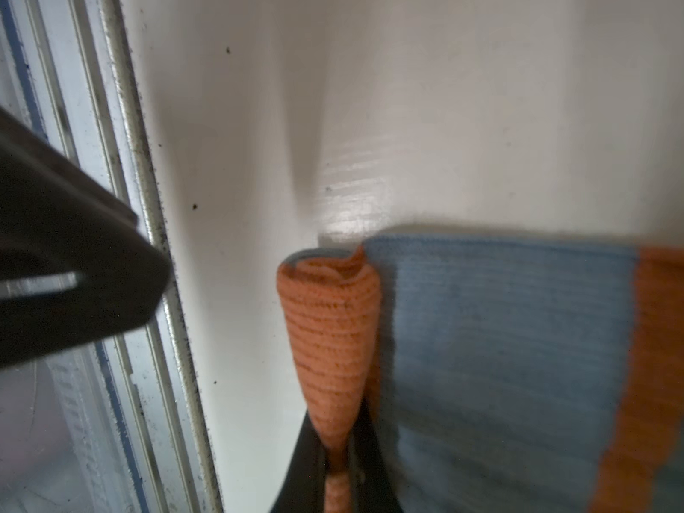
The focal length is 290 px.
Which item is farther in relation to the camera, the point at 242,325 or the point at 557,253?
the point at 242,325

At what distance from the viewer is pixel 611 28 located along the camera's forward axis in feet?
0.184

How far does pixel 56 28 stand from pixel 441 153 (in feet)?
0.519

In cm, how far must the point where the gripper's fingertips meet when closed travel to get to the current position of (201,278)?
7.0

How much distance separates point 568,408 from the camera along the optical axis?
68 mm

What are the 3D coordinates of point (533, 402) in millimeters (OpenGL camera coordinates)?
(45, -32, -70)

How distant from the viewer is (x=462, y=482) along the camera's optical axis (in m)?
0.083

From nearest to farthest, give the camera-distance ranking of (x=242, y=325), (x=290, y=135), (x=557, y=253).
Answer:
(x=557, y=253) → (x=290, y=135) → (x=242, y=325)

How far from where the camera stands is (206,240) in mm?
110

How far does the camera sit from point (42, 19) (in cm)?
11.2

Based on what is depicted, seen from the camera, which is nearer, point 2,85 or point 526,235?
point 526,235

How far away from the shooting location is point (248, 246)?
10.3 centimetres

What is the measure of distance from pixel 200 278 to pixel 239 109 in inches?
2.53

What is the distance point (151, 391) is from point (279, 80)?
0.154 metres

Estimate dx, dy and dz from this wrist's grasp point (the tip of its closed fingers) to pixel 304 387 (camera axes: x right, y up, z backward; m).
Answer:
(-0.006, 0.016, 0.020)

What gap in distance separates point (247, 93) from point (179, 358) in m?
0.112

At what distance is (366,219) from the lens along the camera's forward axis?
0.084 m

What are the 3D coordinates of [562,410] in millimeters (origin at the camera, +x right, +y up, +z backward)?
(50, -33, -68)

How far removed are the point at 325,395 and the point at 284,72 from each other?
8.4 cm

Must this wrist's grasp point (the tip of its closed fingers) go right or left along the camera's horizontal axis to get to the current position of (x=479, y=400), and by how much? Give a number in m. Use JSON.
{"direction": "right", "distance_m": 0.039}

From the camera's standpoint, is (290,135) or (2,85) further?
(2,85)

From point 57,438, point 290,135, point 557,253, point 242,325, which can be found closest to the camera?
point 557,253

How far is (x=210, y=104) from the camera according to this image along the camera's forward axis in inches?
3.73

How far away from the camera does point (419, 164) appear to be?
7.5cm

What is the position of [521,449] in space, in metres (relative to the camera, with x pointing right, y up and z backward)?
(0.044, -0.045, -0.074)

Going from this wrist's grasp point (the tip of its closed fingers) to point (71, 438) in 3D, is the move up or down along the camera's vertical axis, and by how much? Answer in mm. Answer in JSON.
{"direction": "down", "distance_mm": 69}
